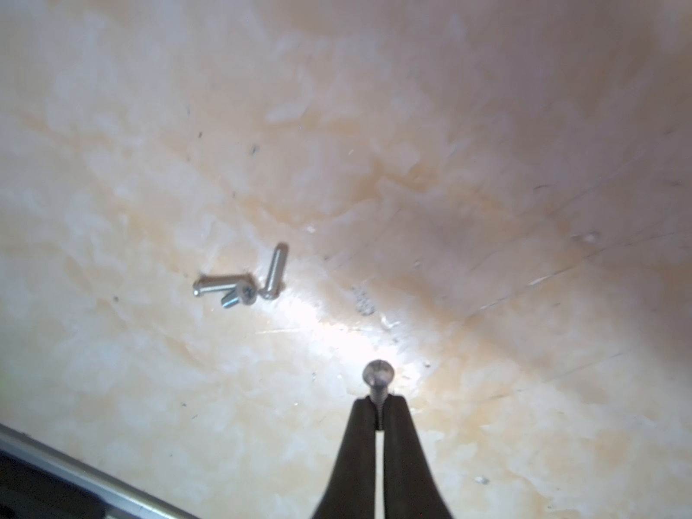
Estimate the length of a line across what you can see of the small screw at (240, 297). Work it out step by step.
Real size ≈ 1.5 cm
Opposite edges: (232, 306), (254, 284)
Size in pixels = √((254 - 232)² + (306 - 284)²) = 31 px
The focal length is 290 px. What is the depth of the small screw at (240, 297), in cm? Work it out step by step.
Depth = focal length · real size / size in pixels = 290 · 1.5 / 31 = 14.0 cm
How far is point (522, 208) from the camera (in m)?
0.142
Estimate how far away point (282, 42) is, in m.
0.124
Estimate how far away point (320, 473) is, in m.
0.166
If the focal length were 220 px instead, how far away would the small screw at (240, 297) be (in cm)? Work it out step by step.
Depth = focal length · real size / size in pixels = 220 · 1.5 / 31 = 10.6 cm
